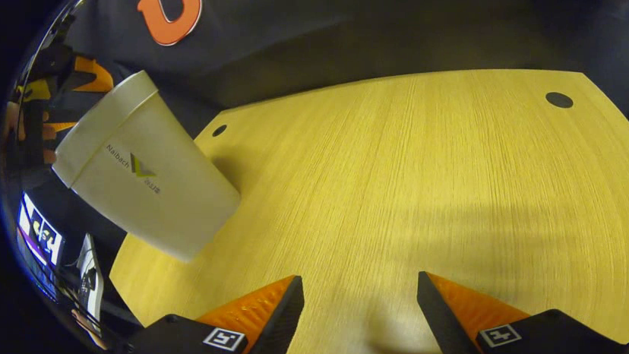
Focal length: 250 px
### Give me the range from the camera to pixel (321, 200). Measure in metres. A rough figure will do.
Estimated at 0.36 metres.

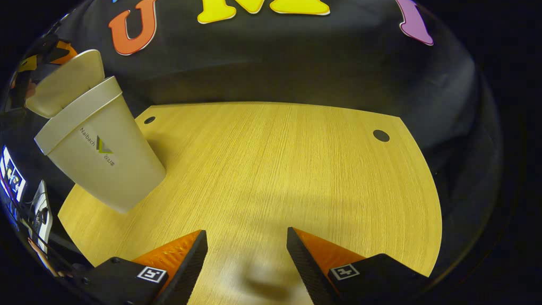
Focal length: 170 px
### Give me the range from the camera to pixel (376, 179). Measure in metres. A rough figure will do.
Estimated at 0.34 metres.

